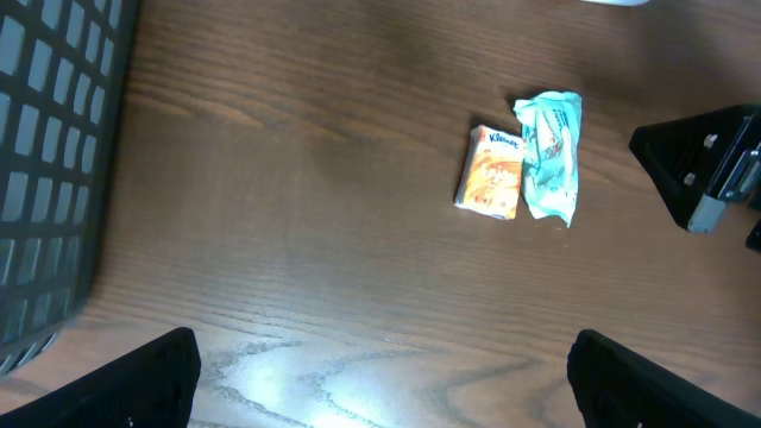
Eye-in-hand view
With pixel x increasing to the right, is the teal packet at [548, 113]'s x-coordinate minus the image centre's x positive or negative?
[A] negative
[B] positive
B
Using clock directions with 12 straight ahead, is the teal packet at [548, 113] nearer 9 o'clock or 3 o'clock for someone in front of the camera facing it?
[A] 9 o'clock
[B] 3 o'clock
A
